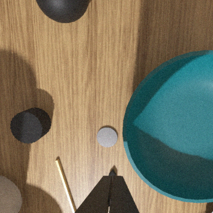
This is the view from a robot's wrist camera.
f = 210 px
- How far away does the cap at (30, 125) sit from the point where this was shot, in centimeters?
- Around 19.1 centimeters
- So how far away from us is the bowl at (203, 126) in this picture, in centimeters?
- Around 18.5 centimeters
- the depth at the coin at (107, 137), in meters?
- Around 0.202 meters
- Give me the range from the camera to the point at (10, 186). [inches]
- Around 8.6 inches
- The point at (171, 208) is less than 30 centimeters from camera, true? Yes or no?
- Yes
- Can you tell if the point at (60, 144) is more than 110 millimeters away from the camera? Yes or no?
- Yes
